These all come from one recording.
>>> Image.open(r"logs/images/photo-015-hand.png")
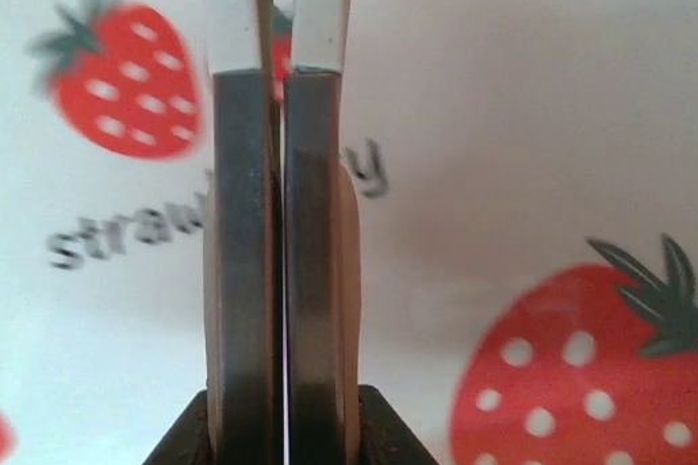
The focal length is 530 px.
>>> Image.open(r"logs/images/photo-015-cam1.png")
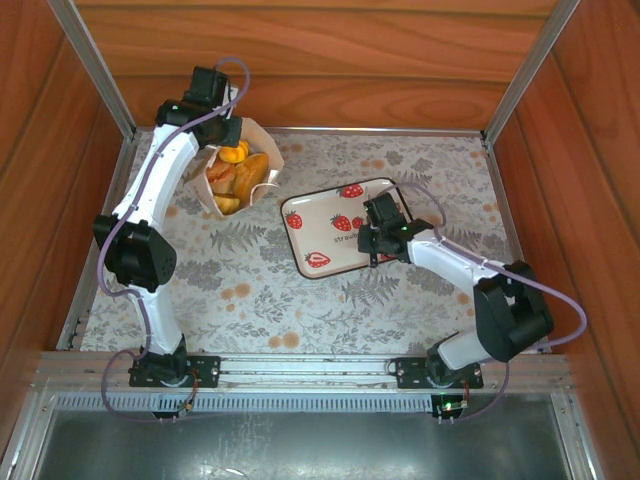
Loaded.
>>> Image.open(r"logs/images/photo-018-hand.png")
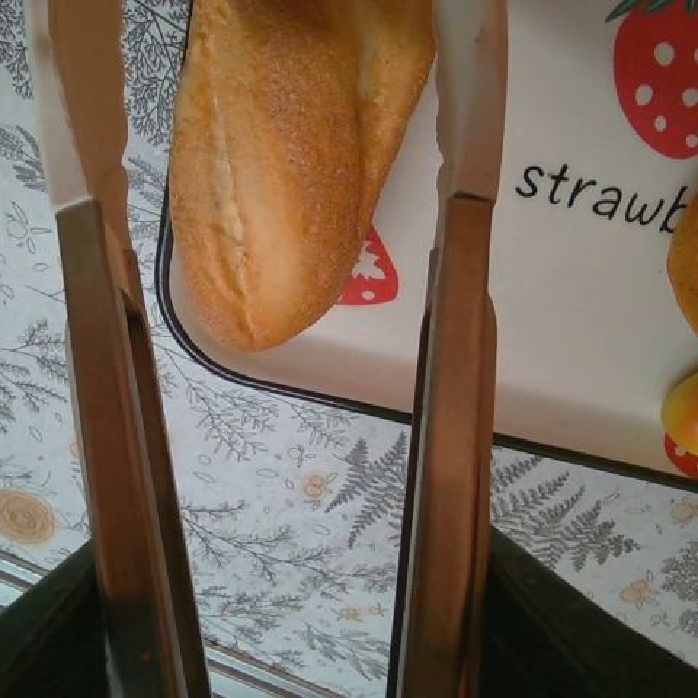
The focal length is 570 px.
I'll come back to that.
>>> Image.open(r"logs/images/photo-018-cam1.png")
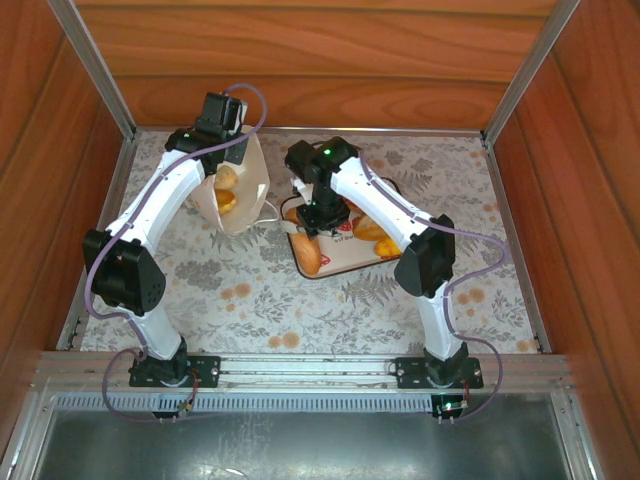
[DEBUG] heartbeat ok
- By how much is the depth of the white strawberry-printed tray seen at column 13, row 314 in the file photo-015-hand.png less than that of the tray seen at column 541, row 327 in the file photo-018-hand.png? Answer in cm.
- 5.9 cm
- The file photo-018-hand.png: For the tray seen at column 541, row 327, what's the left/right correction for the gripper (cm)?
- 10.3 cm to the right
